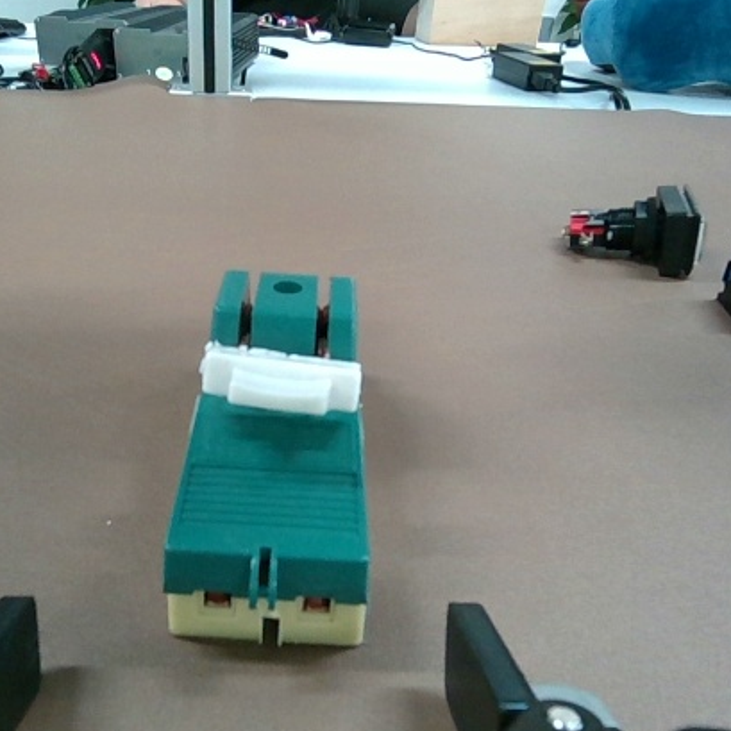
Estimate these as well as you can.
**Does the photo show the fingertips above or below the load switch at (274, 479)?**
below

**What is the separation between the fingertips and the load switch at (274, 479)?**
40 millimeters

